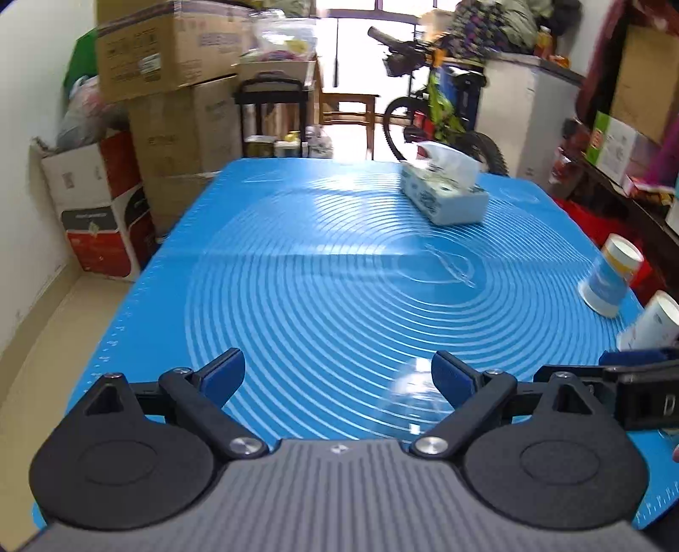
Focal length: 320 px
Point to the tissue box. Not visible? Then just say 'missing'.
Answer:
(446, 200)
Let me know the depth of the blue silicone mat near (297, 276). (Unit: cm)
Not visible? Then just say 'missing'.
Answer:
33.1 centimeters
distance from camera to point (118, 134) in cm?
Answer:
68.6 centimeters
